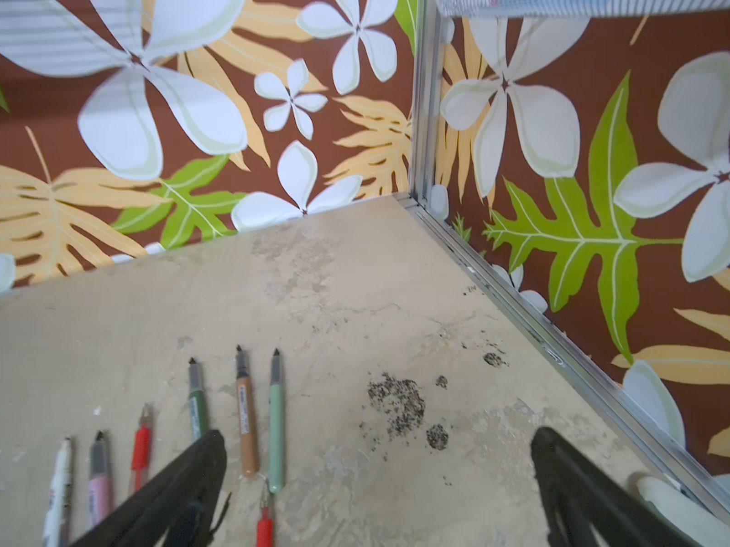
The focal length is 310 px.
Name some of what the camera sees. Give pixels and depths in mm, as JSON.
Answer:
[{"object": "pens", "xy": [276, 420], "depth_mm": 265}]

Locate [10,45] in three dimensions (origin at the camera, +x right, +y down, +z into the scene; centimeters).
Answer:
(-35.8, -21.5, 32.3)

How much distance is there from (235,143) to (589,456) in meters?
0.522

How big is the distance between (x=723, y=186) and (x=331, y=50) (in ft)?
1.426

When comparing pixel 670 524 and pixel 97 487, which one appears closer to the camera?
pixel 670 524

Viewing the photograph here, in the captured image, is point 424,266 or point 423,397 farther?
point 424,266

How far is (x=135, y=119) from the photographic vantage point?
15.44 inches

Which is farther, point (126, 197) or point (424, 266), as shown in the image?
point (126, 197)

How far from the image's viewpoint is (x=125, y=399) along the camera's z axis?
29.5 centimetres

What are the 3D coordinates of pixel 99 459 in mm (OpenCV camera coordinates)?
(-211, 138, 252)

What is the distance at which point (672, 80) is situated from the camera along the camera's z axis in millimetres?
213

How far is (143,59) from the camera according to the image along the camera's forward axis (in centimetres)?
36.3

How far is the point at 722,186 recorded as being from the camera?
203 millimetres

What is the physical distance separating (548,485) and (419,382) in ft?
0.689

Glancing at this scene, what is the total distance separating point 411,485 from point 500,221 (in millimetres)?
332

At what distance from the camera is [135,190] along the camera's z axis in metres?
0.436

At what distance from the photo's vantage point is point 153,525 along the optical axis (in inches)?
2.65

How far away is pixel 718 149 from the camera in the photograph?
20.0 cm
